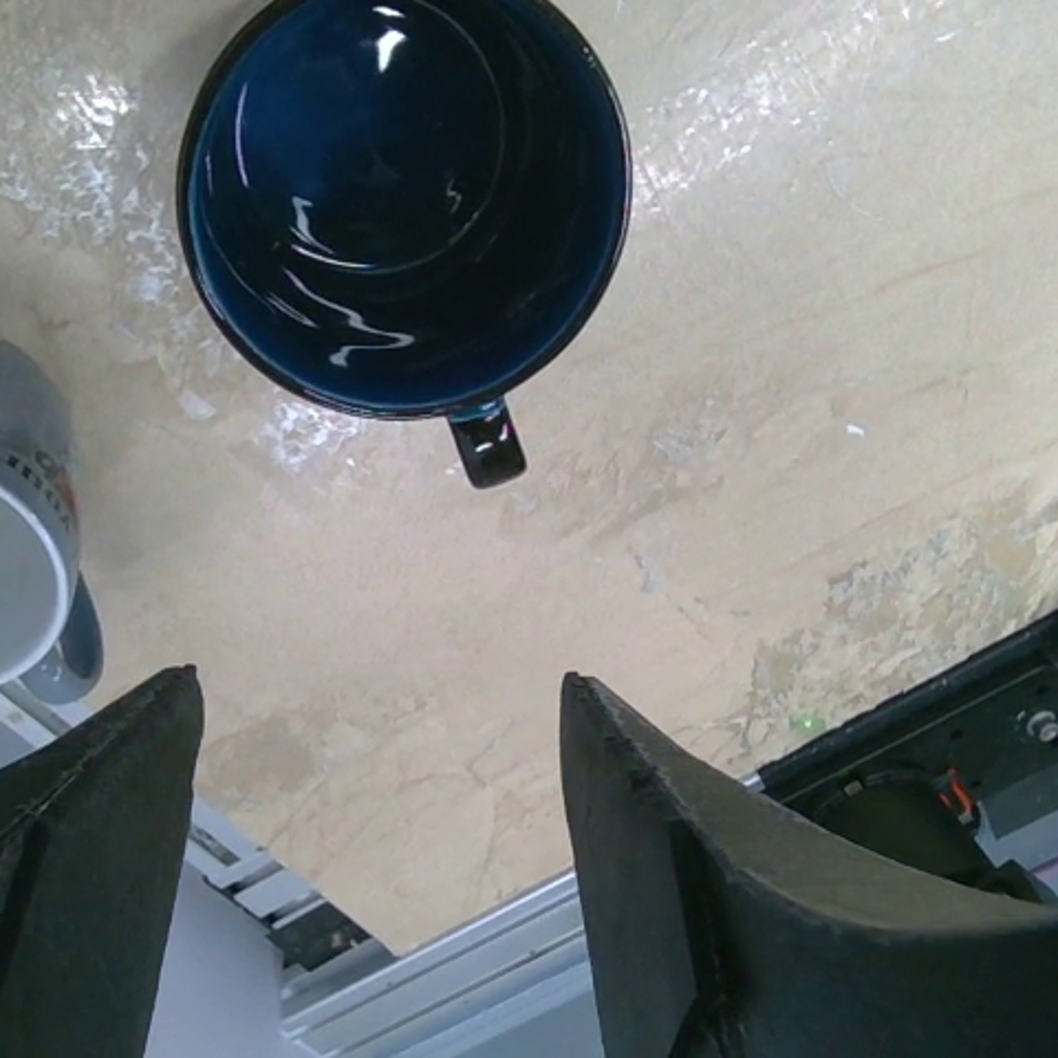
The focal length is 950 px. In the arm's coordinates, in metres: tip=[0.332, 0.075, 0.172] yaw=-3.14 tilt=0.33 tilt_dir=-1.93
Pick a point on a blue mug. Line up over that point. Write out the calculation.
Blue mug: pixel (406, 166)
Going straight down, the gripper lands at: (336, 344)
Error right in the picture ≈ 0.020 m
Error up in the picture ≈ 0.052 m
Picture right, in the arm's axes = (cos(yaw), sin(yaw)) = (cos(-3.14), sin(-3.14)) = (-1.000, -0.002)
Picture up, in the arm's axes = (-sin(yaw), cos(yaw)) = (0.002, -1.000)
Move = error right × picture right + error up × picture up = 0.020 × (-1.000, -0.002) + 0.052 × (0.002, -1.000) = (-0.020, -0.052) m
New position = tip + move = (0.332, 0.075) + (-0.020, -0.052) = (0.312, 0.023) m
Length of the move = √((-0.020)² + (-0.052)²) = 0.056 m
Lined up before the move (within 0.02 m)? 0.056 ≥ 0.02, so no
